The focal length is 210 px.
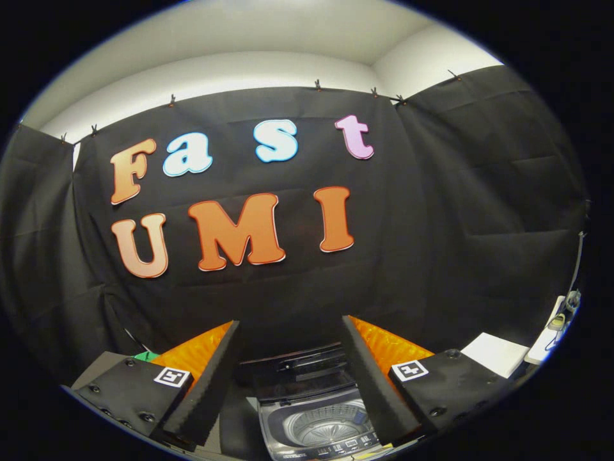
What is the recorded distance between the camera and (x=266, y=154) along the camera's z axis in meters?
0.849

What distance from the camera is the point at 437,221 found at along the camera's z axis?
3.068 ft

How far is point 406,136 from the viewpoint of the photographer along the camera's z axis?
1049 millimetres

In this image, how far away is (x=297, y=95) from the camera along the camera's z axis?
0.911m

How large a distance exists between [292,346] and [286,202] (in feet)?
2.450

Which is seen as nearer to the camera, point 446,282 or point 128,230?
point 128,230

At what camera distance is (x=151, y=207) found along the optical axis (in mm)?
734

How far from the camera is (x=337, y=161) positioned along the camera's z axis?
0.913 meters

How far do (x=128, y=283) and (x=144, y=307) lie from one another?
16.1cm

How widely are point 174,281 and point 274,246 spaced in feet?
1.596

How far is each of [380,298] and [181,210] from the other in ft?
3.275

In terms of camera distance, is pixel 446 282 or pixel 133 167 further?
pixel 446 282

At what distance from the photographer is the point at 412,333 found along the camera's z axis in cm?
91.2

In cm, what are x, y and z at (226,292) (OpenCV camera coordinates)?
(-33.8, 30.1, 80.0)

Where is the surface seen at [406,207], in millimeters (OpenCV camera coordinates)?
(497, -133, 960)

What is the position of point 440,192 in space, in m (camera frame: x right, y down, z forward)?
(0.702, -0.234, 0.925)

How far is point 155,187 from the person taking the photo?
74.1 centimetres

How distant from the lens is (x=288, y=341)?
2.743 feet

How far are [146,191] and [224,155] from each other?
412 millimetres

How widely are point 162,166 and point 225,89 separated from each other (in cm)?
61.4
